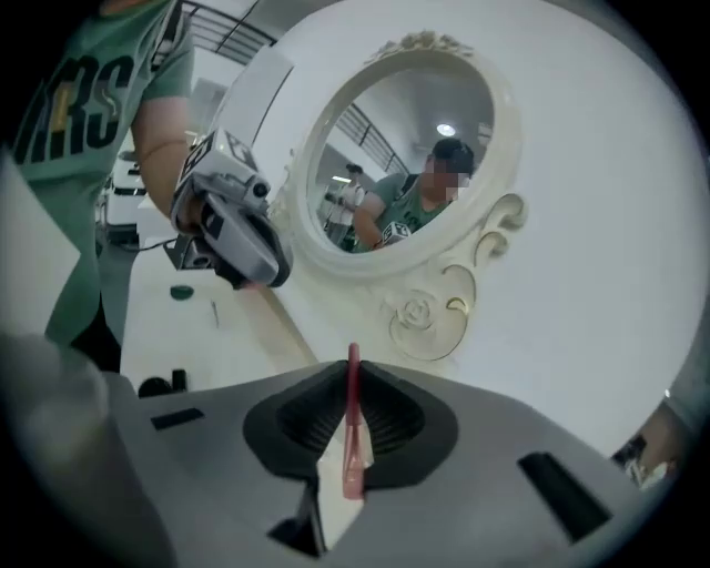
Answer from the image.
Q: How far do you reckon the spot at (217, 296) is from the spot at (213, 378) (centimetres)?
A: roughly 20.6 centimetres
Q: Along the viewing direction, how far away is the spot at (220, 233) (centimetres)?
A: roughly 10.9 centimetres
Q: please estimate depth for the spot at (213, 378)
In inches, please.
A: roughly 7.3 inches
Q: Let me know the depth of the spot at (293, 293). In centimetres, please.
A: roughly 33.3 centimetres
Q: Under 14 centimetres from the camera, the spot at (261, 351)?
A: no
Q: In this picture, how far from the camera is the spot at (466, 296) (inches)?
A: roughly 8.6 inches
